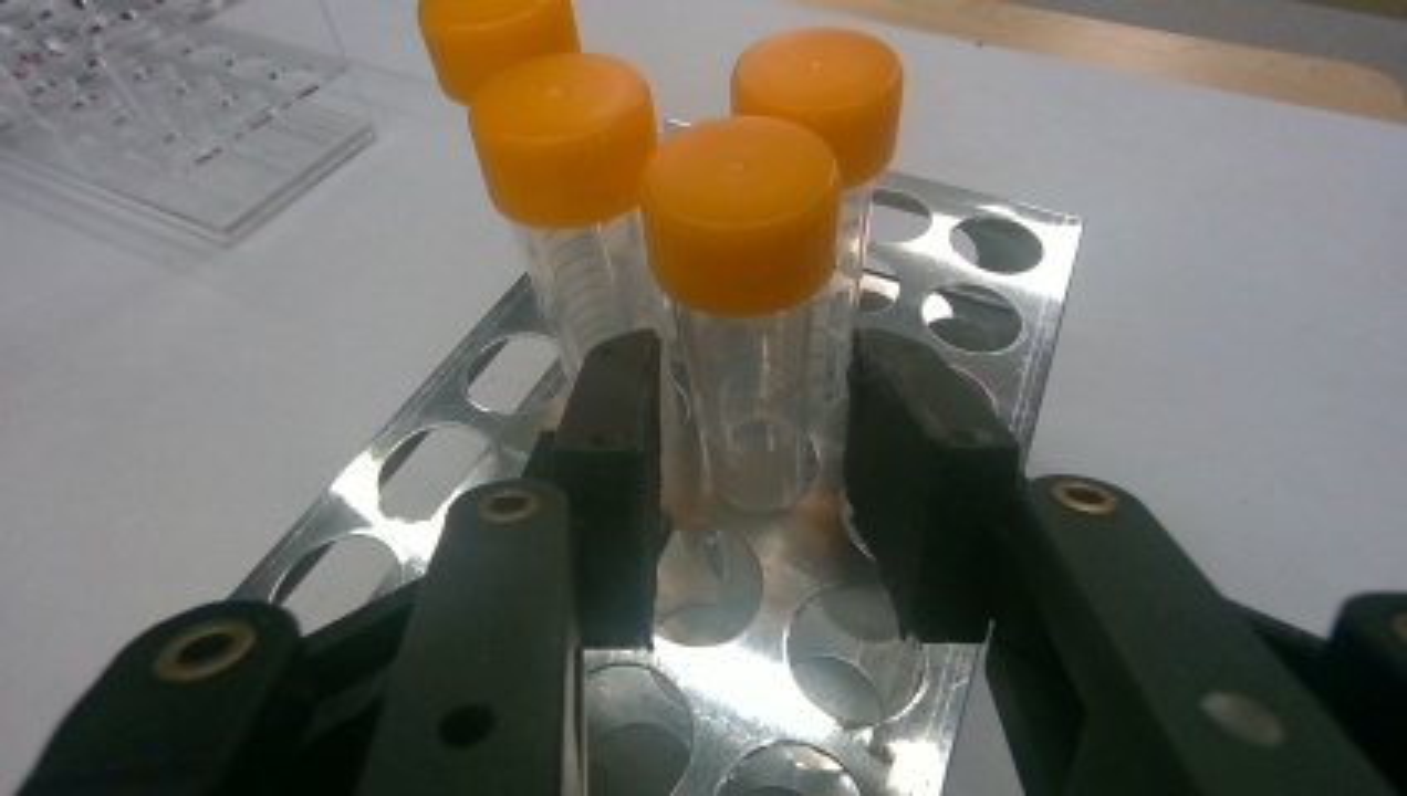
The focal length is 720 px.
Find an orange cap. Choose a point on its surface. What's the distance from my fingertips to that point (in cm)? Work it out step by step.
Where the fingertips would meet: pixel (759, 439), depth ≈ 11.2 cm
Orange cap: pixel (817, 74), depth ≈ 8.5 cm
Ahead = object depth − fingertip depth = 8.5 − 11.2 = -2.7 cm
Right of the fingertips ≈ 0.5 cm
Down from the fingertips ≈ -4.5 cm
Straight-line distance = √(ahead² + right² + down²) = √((-2.7)² + 0.5² + (-4.5)²) = 5.3 cm
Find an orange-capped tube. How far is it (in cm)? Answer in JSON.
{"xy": [741, 190], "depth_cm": 7.0}
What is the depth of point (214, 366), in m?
0.229
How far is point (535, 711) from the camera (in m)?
0.050
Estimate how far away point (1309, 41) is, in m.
1.797
